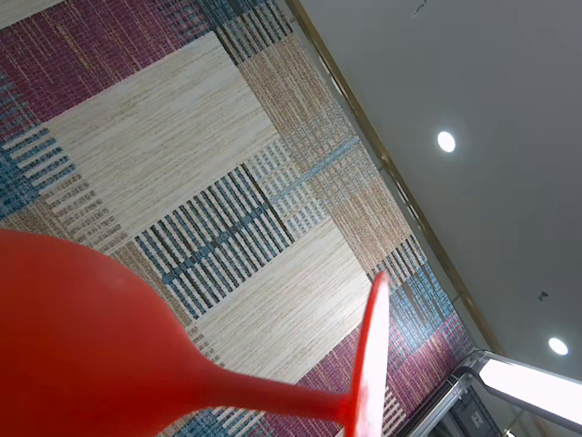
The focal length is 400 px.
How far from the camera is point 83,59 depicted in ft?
2.269

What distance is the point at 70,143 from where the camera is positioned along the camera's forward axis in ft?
2.219

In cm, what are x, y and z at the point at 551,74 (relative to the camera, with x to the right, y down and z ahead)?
(105.1, -54.3, 154.1)

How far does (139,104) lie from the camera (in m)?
0.704

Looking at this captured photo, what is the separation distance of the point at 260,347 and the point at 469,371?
451 mm

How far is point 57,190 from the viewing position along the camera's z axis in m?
0.667

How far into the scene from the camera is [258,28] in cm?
76.3

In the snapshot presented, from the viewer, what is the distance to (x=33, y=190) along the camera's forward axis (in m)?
0.660

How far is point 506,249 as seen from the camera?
238.9 cm

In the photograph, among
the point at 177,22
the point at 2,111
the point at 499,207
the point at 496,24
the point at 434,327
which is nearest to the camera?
the point at 2,111

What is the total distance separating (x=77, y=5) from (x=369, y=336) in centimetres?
76.5

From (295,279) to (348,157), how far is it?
24.3 centimetres

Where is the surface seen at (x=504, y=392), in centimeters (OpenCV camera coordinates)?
(40.5, 30.9, 70.6)

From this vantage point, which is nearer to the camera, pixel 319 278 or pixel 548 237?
pixel 319 278

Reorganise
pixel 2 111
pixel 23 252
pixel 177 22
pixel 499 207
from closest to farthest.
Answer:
pixel 23 252, pixel 2 111, pixel 177 22, pixel 499 207

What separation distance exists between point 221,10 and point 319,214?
37.3 cm

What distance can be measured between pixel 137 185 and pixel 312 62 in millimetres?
376

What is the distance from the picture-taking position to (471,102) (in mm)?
1990

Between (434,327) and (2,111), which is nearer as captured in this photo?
(2,111)

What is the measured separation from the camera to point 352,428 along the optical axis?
0.278ft

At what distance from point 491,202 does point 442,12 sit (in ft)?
3.390

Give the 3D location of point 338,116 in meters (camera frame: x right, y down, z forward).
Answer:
(0.095, -0.183, 0.787)

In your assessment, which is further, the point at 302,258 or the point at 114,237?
the point at 302,258
